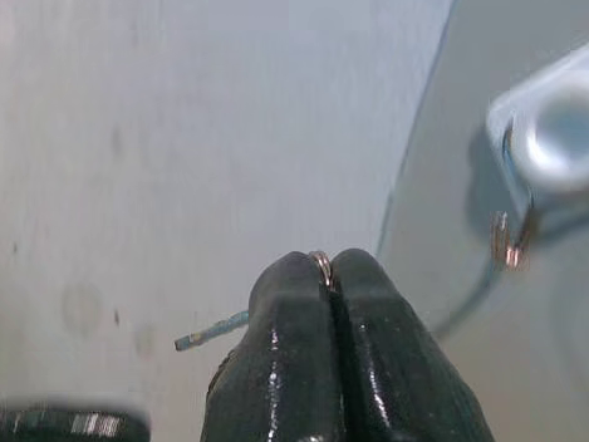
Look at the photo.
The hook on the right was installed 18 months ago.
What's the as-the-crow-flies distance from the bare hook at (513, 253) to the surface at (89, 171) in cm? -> about 31.1 centimeters
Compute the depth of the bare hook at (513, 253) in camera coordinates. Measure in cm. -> about 15.8 centimeters
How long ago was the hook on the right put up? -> 18 months ago
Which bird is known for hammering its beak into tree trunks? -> The woodpecker
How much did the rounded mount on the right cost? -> I can't tell its price from the photo.
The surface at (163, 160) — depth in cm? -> about 30.4 centimeters
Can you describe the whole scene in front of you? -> My dark gripper fingers are closed on a small item with a shiny metal loop at the top and a thin bluish piece sticking out to the left. To the right, a coppery metal hook hangs from a shiny, rounded mount on a grey surface. The rest of the background is mostly a pale, lightly marked surface.
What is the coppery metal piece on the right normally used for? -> Hanging things up
